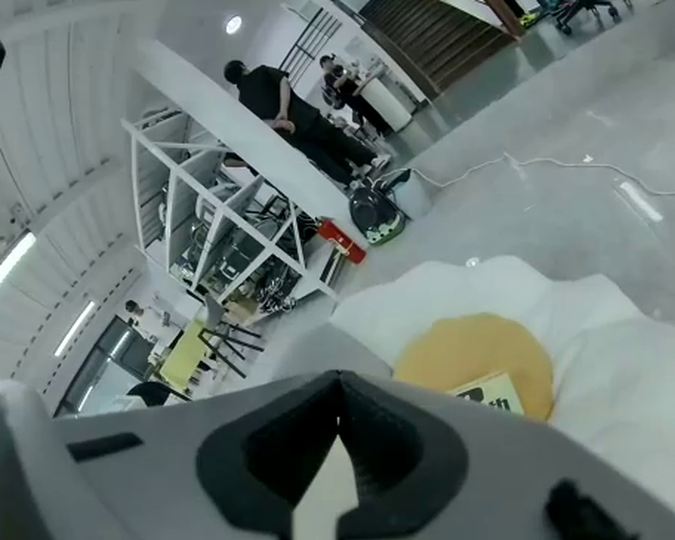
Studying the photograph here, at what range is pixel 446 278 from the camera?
2.031 ft

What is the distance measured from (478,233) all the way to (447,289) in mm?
579

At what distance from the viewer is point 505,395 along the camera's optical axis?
0.938 ft

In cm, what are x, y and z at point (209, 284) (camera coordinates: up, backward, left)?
(-20.7, -279.8, 173.6)

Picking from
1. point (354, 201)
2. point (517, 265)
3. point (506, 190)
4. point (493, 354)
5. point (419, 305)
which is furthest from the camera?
point (354, 201)

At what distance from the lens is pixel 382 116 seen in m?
2.605

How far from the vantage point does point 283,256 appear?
1.596m

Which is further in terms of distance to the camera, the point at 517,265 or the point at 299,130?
the point at 299,130

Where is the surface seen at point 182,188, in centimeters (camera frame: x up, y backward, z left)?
(64.6, -152.2, 123.9)

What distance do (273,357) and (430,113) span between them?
318.0 centimetres

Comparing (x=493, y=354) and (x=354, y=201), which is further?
(x=354, y=201)

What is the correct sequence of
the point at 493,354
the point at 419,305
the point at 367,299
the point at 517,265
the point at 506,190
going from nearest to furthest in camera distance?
the point at 493,354 < the point at 517,265 < the point at 419,305 < the point at 367,299 < the point at 506,190

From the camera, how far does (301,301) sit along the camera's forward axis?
7.642ft

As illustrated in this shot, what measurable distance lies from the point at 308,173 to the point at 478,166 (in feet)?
4.101

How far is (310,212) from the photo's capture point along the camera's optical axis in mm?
1818

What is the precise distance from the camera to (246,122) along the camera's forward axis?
1.492 meters

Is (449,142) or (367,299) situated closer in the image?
(367,299)

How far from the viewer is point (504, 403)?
0.278 m

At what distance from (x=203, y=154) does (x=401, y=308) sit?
69.46 inches

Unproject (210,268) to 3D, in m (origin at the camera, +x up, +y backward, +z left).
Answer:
(0.014, -2.742, 1.679)

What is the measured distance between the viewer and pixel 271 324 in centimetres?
263.8

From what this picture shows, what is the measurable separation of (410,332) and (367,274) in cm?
102.4

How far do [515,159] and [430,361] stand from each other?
49.34 inches
